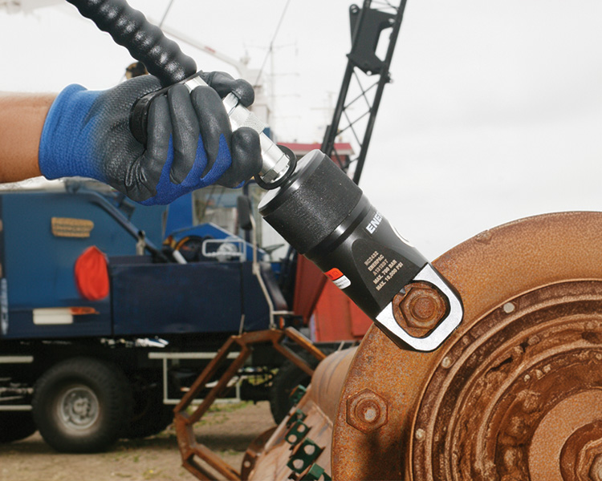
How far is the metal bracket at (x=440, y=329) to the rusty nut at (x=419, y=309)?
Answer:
Around 26 millimetres.
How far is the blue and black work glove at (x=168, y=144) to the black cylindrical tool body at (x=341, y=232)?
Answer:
Around 171 millimetres.
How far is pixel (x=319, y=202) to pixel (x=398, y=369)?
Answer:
Around 161 millimetres.
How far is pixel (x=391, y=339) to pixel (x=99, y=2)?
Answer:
Around 382 millimetres.
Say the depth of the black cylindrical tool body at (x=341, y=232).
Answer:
About 895 millimetres.
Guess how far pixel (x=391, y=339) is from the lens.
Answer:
Maybe 880 millimetres.
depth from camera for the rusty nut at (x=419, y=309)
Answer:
Roughly 877 millimetres from the viewpoint.
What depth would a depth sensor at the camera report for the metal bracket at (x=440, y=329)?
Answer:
The camera is 864 millimetres from the metal bracket at (x=440, y=329).
